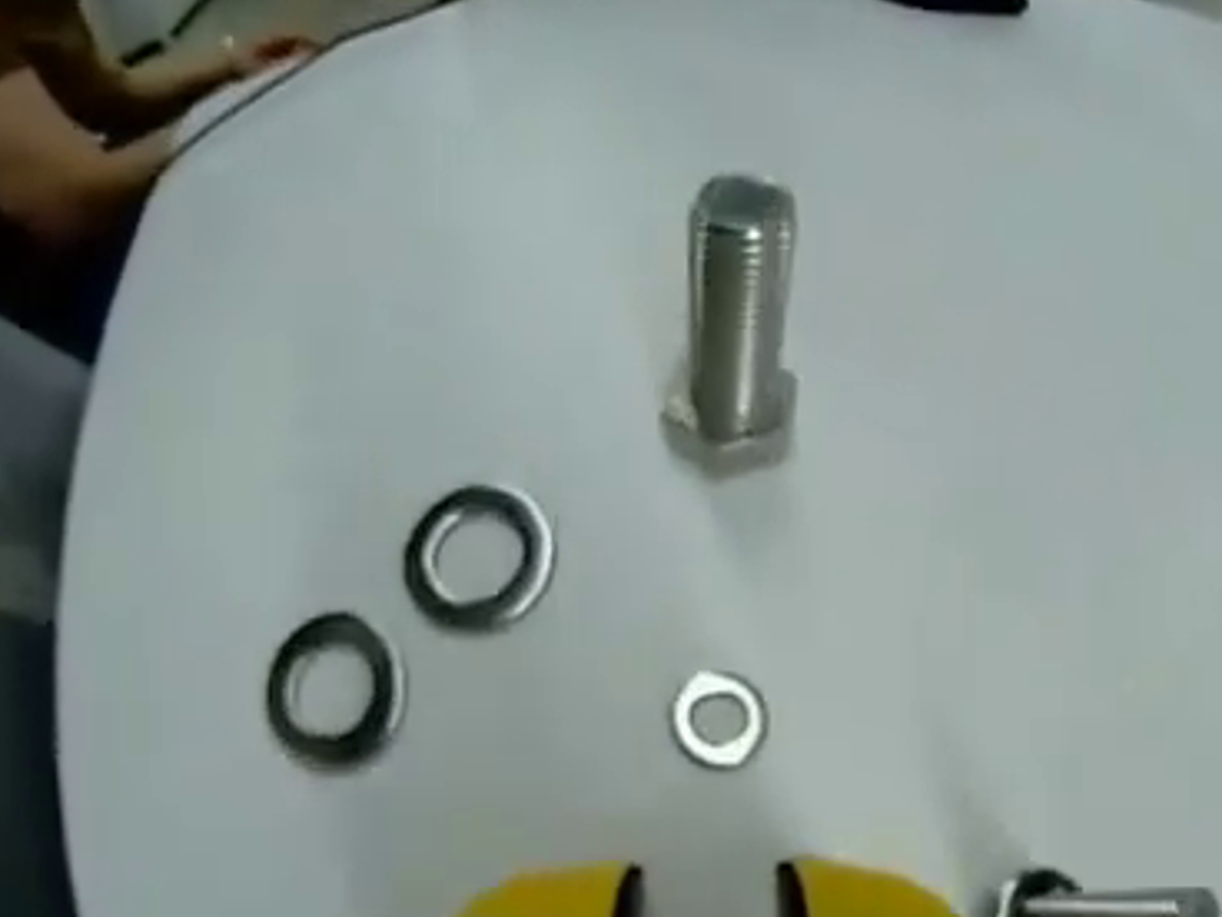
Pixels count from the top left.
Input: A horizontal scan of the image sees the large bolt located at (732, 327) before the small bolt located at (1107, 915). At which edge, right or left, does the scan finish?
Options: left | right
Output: right
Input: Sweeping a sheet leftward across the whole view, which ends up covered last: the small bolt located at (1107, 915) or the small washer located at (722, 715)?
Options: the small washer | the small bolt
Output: the small washer
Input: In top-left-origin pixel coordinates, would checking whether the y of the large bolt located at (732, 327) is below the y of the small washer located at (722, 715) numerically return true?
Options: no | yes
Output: yes
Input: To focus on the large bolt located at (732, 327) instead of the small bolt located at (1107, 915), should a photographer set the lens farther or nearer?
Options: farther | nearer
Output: farther
